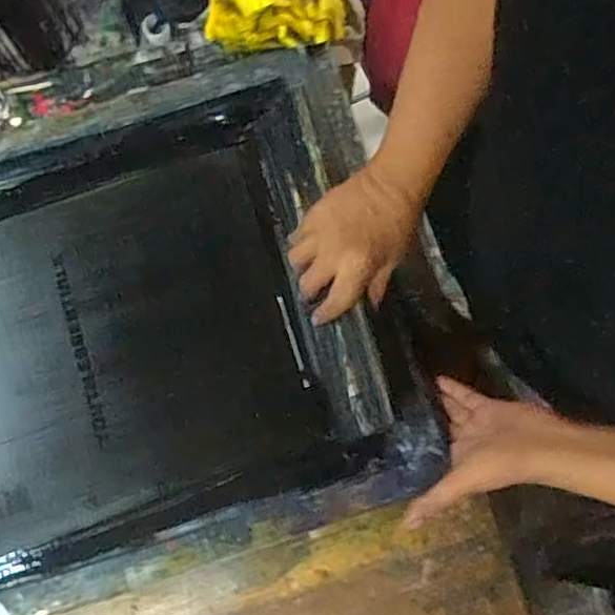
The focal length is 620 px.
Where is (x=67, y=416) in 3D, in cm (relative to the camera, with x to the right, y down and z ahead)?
(-23.4, 10.8, 60.5)

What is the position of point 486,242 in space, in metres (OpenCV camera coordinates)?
(0.196, -0.070, 0.683)

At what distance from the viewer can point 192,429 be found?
614 millimetres

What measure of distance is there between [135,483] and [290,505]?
0.510 feet

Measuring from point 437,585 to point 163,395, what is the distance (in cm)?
32.5

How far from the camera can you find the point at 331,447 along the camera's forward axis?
598 mm

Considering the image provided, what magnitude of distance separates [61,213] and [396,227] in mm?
350

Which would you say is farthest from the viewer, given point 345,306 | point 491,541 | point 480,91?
point 491,541

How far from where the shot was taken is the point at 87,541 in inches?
22.64

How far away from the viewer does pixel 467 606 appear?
23.13 inches

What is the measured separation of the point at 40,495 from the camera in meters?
0.59

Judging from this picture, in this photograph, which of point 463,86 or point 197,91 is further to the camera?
point 197,91

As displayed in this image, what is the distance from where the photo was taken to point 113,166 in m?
0.65

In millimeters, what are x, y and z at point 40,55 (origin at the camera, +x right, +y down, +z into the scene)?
(-273, -257, 646)

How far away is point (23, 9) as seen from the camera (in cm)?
59.2

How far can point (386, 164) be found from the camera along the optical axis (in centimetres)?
52.2

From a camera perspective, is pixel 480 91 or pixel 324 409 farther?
pixel 324 409

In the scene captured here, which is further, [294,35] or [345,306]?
[294,35]

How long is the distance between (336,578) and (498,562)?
158 millimetres

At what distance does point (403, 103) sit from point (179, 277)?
287mm

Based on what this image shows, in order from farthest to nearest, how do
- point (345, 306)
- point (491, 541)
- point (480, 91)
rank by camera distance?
point (491, 541) > point (345, 306) > point (480, 91)

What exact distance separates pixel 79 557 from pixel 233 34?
1.797ft

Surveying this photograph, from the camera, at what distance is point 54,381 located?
610mm
